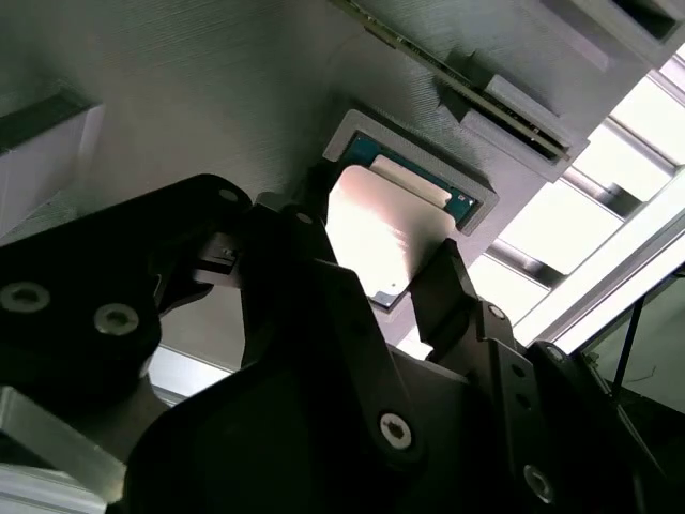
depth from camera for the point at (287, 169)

The depth is 145 mm.

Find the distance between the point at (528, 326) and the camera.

It's 192 mm away.

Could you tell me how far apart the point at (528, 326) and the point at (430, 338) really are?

About 83 mm.

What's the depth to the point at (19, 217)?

That's 120 mm.

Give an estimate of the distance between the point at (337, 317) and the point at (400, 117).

roughly 79 mm

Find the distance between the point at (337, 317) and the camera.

Somewhere near 82 mm.

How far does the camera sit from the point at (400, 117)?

Roughly 135 mm.

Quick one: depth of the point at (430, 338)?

Around 132 mm.

